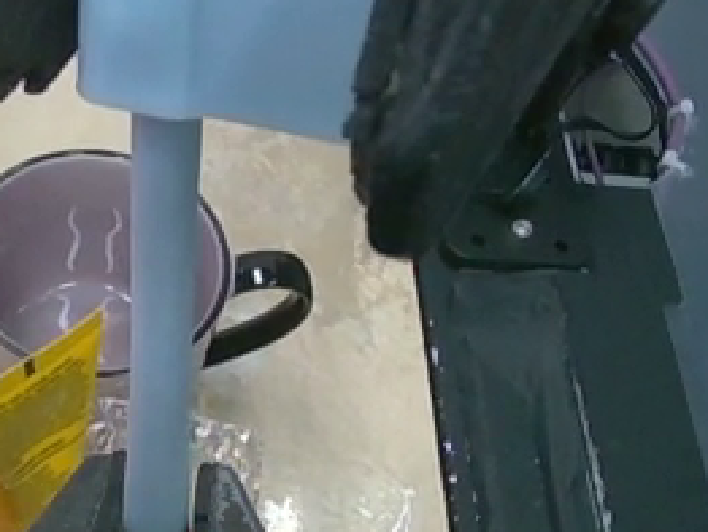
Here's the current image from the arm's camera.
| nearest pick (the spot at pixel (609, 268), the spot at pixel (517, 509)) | spot at pixel (517, 509) |
